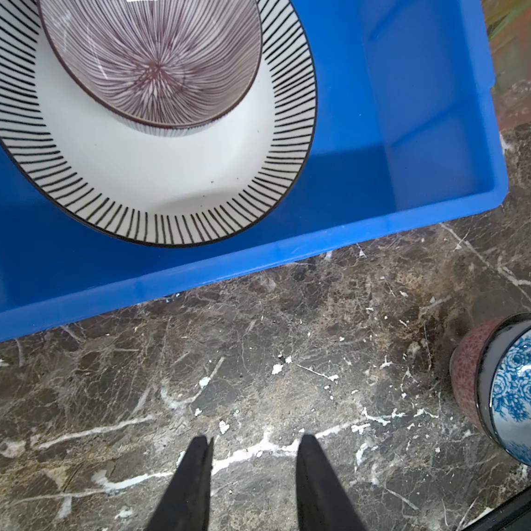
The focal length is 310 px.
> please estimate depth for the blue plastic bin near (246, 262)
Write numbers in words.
Seven inches.
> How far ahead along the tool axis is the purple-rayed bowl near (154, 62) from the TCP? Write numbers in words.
Seven inches.
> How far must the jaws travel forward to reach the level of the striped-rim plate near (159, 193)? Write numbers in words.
Six inches.
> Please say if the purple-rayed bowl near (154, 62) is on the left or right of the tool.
Left.
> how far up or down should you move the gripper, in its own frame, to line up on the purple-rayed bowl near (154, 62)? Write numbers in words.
Four inches up.
